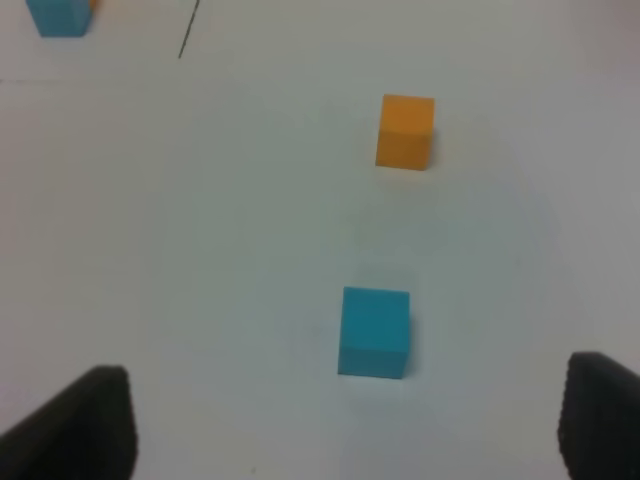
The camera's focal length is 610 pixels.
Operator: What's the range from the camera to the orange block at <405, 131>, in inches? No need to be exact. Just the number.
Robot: 18
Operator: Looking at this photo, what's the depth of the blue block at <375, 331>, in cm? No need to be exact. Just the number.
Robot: 36
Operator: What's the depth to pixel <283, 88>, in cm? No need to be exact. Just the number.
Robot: 56
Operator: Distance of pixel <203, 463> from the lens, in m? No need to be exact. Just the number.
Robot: 0.35
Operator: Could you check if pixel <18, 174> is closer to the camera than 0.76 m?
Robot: Yes.
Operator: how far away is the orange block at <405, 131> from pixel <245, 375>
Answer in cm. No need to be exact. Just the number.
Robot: 22
